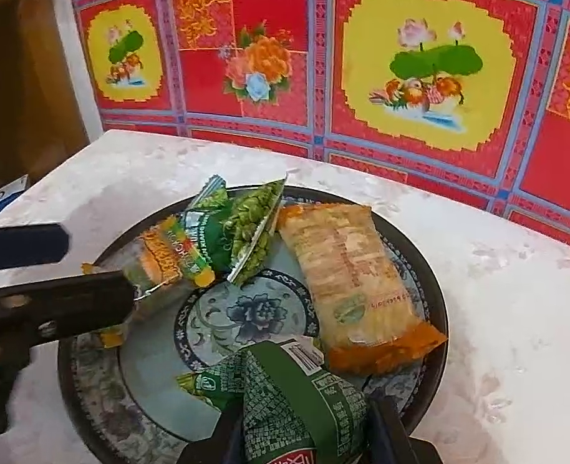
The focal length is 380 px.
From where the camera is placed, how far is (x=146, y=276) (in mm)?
167

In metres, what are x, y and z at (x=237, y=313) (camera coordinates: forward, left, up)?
(0.176, 0.022, -0.038)

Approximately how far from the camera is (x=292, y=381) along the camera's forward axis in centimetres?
10.4

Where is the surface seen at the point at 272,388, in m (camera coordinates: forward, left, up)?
(0.102, 0.004, -0.044)

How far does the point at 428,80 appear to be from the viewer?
0.751 feet

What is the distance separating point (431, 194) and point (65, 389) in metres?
0.245

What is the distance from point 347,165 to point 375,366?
0.198m

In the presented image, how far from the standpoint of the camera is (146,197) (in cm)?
26.7

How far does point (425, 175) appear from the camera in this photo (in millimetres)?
271

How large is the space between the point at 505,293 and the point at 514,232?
5.8 cm

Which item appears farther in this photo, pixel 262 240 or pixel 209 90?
pixel 209 90

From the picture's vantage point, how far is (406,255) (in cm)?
18.0

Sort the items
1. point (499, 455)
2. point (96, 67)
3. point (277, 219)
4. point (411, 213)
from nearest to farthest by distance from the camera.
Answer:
point (499, 455), point (277, 219), point (411, 213), point (96, 67)

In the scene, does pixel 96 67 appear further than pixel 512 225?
Yes

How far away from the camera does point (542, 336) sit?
0.156 meters

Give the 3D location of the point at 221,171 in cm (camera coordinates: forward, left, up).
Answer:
(28.5, 4.7, 4.6)

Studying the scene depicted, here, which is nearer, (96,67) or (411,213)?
(411,213)

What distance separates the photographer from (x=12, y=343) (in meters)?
0.078

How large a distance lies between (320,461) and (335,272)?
85mm

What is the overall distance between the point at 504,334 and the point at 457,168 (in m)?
0.134

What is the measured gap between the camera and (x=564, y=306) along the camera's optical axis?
168 mm

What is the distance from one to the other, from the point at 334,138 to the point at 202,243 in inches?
6.34

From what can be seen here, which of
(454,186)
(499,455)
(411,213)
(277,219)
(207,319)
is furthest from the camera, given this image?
(454,186)
